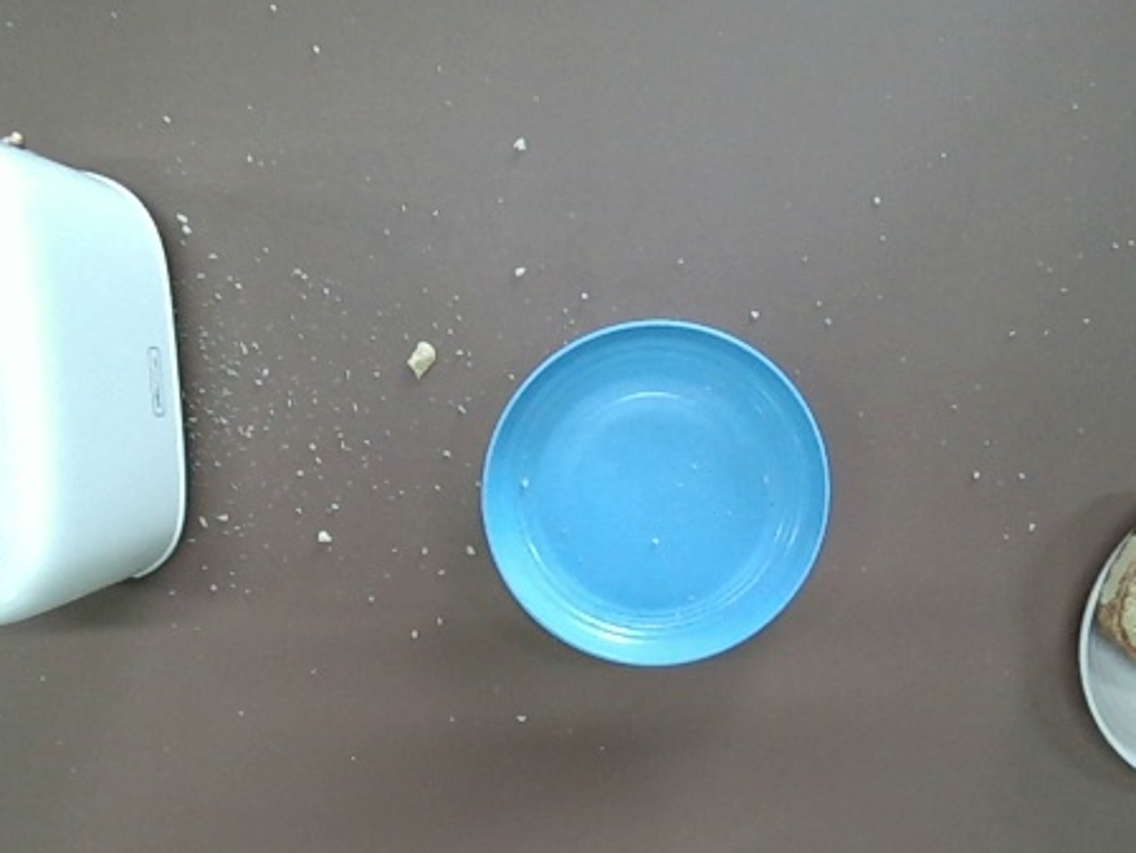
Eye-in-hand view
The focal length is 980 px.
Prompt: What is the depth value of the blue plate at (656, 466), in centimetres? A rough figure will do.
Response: About 57 centimetres.

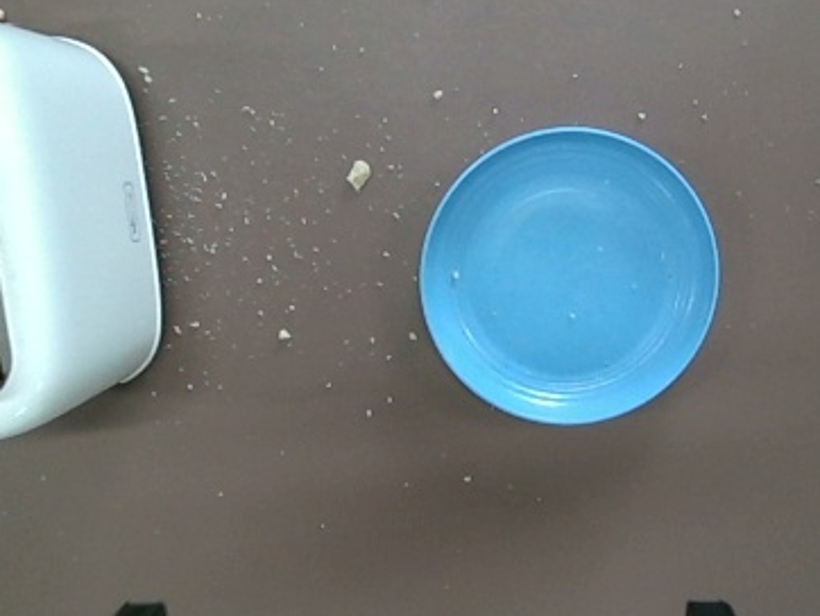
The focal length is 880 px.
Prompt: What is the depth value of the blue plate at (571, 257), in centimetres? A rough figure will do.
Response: About 60 centimetres.

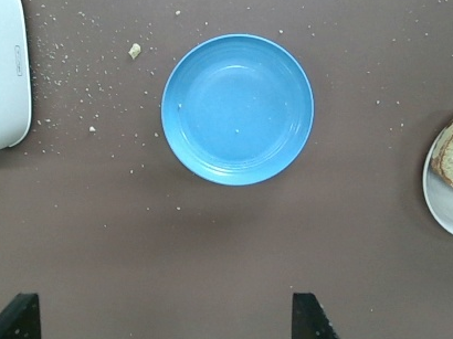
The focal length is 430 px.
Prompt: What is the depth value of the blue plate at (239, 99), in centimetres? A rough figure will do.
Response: About 57 centimetres.

